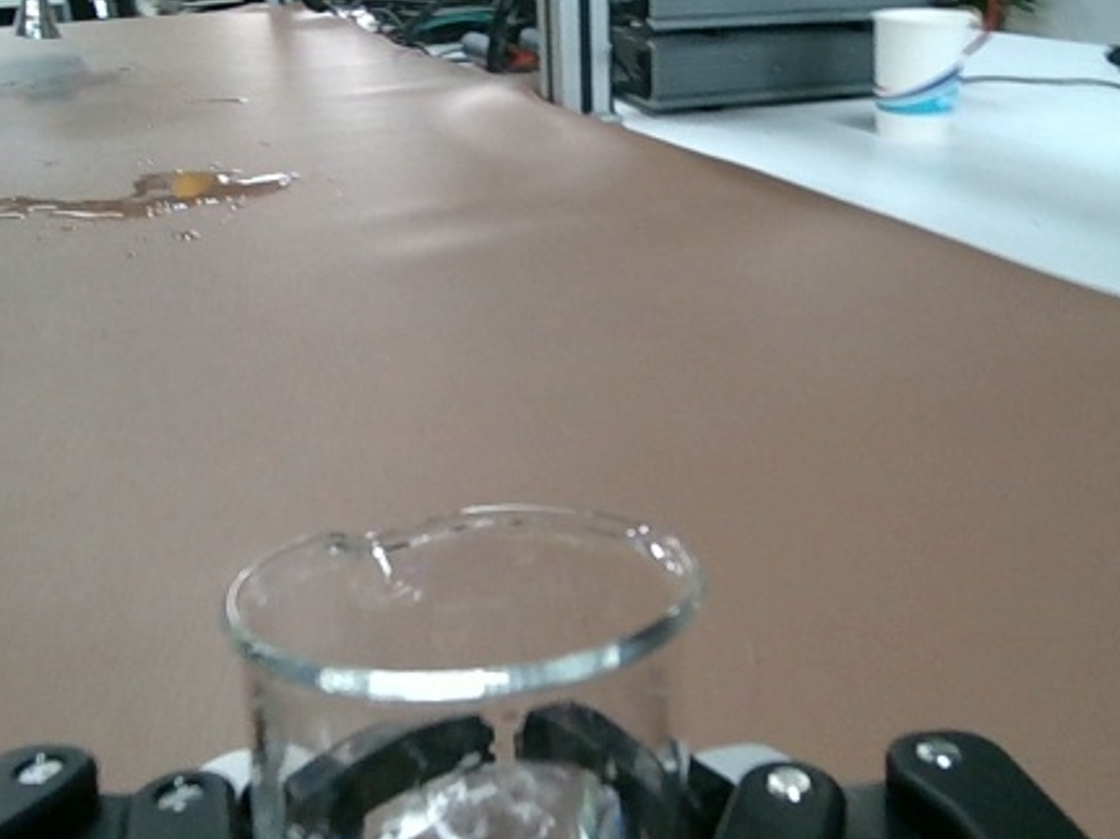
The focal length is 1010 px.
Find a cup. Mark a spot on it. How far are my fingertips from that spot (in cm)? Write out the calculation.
Where the fingertips would meet: pixel (512, 686), depth: about 16.4 cm
Cup: pixel (472, 764), depth: about 10.2 cm
Forward = object depth - fingertip depth = 10.2 - 16.4 = -6.2 cm
Right of the fingertips: about 0.0 cm
Down from the fingertips: about -1.4 cm
Distance = sqrt(forward^2 + right^2 + down^2) = sqrt((-6.2)^2 + 0.0^2 + (-1.4)^2) = 6.4 cm
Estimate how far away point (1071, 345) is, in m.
0.366
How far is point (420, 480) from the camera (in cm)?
29.4
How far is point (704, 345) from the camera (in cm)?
37.6
